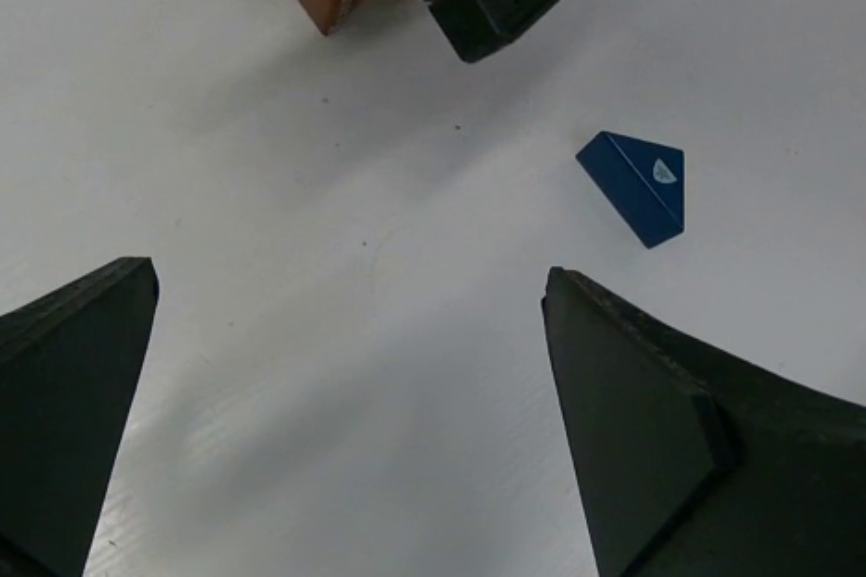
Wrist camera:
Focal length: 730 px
Input: what depth is the blue block at (639, 174) at
In centimeters, please. Reply in plain English.
Output: The camera is separated from the blue block at (639, 174) by 32.4 cm.
Input: How wide should I open the fingers to get around the blue block at (639, 174)? In centimeters, please. Reply in plain English.
Output: The real width of the blue block at (639, 174) is roughly 5.1 cm.
